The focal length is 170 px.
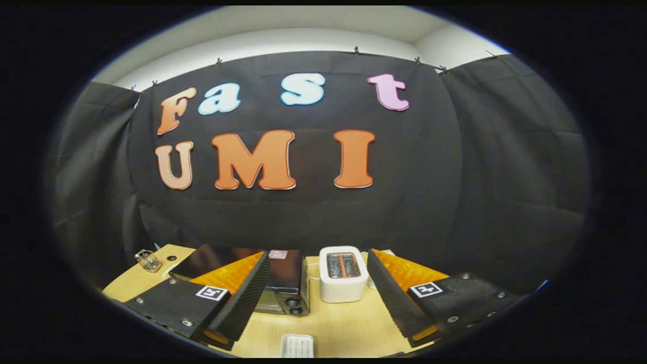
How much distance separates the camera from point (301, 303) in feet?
0.95

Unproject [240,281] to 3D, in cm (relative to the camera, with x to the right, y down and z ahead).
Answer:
(-5.2, 6.9, 8.1)

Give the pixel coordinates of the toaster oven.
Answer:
(284, 288)

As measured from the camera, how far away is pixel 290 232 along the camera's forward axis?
70.0 cm

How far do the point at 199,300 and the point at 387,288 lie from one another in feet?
0.40

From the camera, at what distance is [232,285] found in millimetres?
73

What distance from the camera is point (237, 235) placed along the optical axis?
0.67 metres

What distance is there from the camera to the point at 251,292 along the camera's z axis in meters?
0.08

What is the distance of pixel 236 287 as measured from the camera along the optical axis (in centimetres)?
7.1

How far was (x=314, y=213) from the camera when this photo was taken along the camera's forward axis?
69.7cm

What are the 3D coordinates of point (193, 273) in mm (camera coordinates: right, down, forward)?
(-320, 247, 245)

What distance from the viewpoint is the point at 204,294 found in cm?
4.7
